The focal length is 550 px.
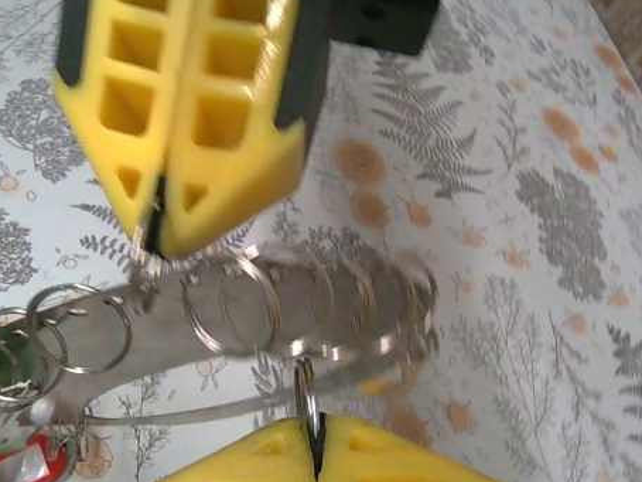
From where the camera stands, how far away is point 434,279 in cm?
36.4

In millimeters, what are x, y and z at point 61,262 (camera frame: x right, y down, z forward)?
(-133, 11, 279)

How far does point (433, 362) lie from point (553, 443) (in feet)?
0.292

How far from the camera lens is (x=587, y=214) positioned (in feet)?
1.526

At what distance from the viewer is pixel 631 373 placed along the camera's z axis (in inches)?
15.38

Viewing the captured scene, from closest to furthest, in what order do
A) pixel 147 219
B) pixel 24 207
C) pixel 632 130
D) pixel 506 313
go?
pixel 147 219, pixel 24 207, pixel 506 313, pixel 632 130

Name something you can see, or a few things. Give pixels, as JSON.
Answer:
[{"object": "small rings", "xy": [306, 393]}, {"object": "keyring", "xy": [156, 337]}]

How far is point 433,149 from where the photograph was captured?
43.3cm

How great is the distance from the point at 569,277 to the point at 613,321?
44 mm

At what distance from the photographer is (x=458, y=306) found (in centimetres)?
36.3

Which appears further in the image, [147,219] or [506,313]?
[506,313]

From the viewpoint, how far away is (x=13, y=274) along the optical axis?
0.874 ft

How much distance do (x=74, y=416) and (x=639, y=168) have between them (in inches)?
20.83

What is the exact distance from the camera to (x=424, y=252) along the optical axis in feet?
1.231

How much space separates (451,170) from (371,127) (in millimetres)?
71

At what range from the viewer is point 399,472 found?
71 millimetres

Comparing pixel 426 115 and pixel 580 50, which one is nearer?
pixel 426 115

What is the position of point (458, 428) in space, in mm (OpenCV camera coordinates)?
(79, 108, 317)
